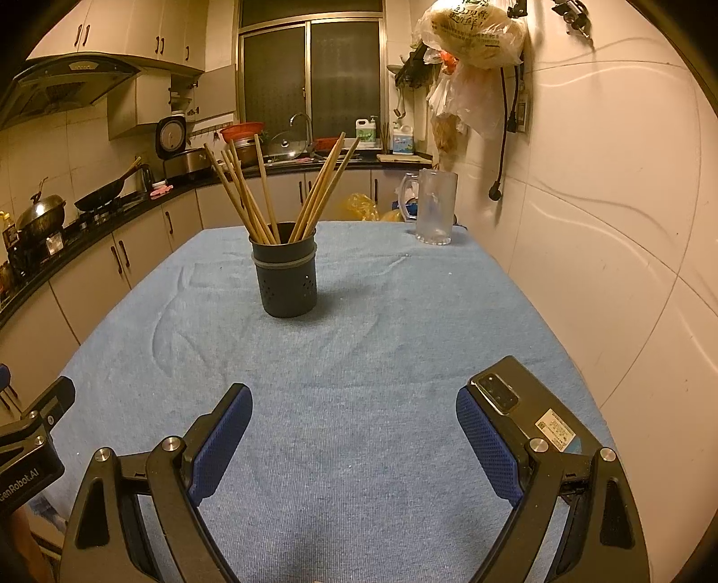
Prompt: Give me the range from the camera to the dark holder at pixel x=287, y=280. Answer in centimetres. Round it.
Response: Maybe 31 centimetres.

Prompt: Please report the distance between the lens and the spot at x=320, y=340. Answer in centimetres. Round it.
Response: Roughly 31 centimetres.

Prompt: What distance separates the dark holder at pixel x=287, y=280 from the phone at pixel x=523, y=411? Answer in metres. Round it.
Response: About 0.28 metres, straight-line.

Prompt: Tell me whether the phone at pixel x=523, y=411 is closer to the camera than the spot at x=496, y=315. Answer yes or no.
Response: Yes

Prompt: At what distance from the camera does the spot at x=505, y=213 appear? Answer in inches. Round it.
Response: Estimated at 26 inches.

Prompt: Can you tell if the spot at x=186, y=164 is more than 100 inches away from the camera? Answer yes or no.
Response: No

